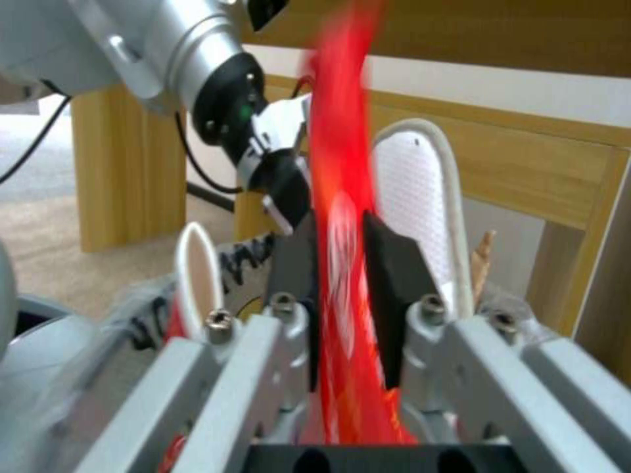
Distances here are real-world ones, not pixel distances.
As the crow flies, the spot at x=191, y=26 to the spot at x=417, y=187 is 18.8 cm.
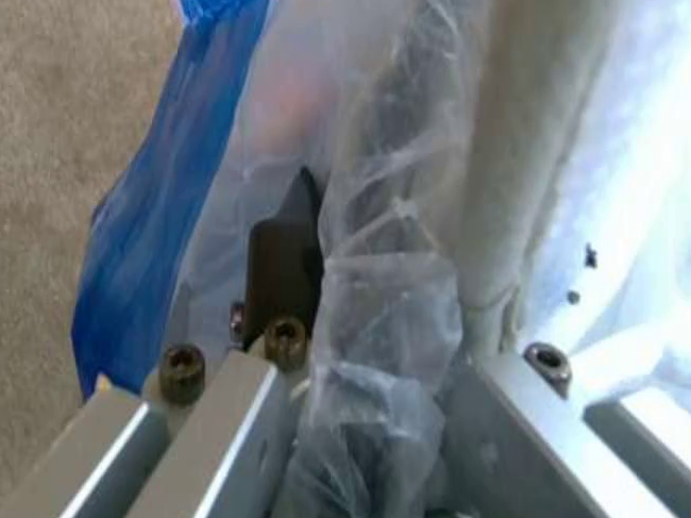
As the crow flies, the spot at x=179, y=479 to the spot at x=644, y=503 is 6.0 cm.
